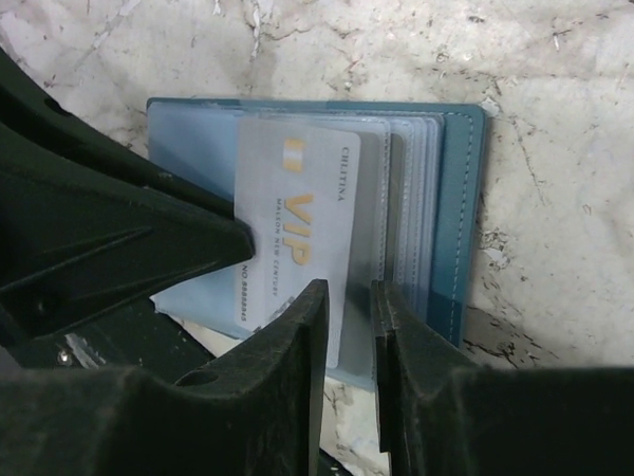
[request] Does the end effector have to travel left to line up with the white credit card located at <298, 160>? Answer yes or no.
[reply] yes
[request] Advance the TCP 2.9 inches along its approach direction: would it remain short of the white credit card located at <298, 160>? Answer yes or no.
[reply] no
